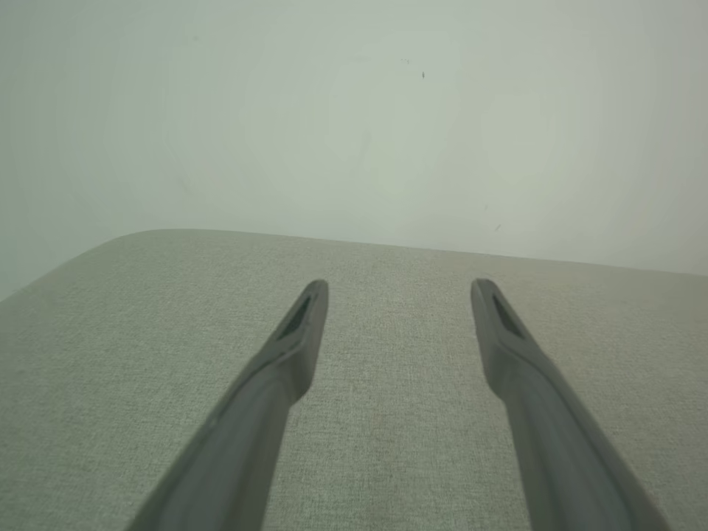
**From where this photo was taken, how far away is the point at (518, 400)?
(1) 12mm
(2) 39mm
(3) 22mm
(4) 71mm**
(4) 71mm

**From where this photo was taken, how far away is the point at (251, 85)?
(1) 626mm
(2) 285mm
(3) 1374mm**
(1) 626mm

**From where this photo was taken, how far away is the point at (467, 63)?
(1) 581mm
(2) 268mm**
(1) 581mm

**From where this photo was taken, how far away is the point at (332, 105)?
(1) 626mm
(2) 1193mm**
(1) 626mm

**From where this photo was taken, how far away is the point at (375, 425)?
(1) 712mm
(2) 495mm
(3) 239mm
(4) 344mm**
(3) 239mm

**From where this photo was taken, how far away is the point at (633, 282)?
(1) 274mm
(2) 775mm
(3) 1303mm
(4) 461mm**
(4) 461mm

